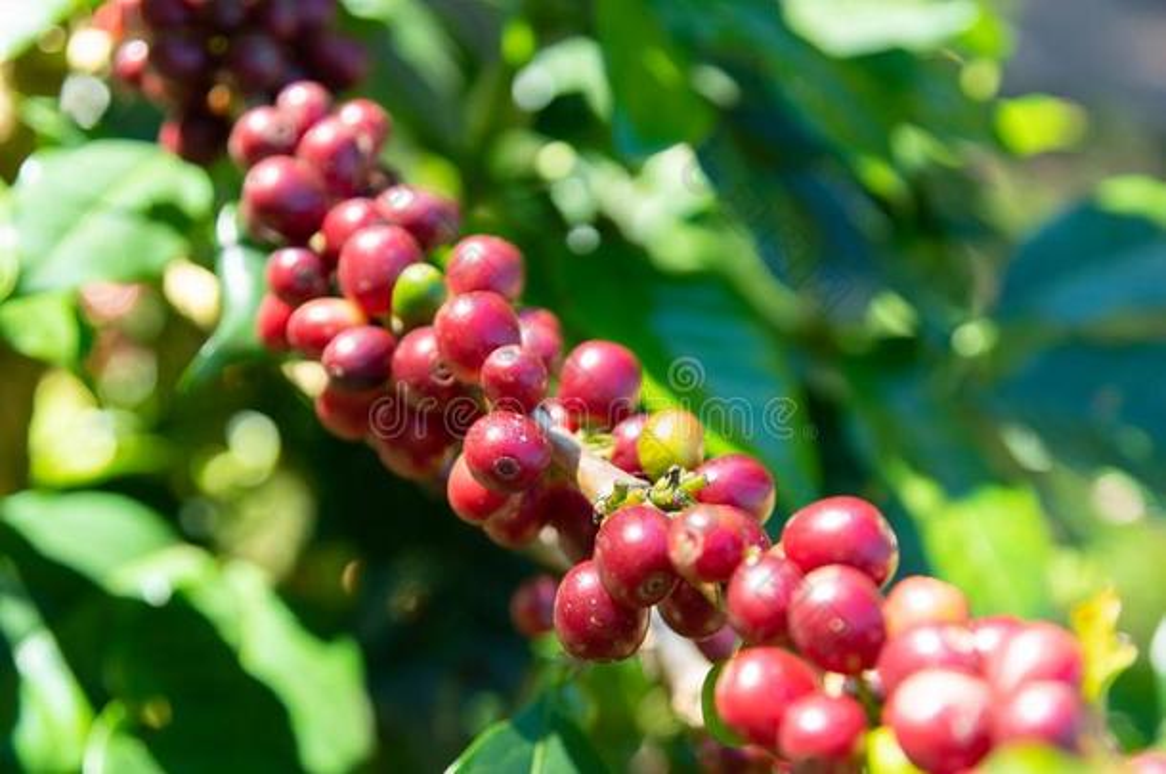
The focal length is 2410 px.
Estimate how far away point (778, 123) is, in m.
0.544
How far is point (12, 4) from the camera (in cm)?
45.2
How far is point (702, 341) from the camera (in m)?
0.470
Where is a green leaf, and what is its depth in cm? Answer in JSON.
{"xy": [104, 213], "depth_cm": 44.0}
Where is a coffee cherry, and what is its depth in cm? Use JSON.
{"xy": [842, 537], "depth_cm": 32.8}
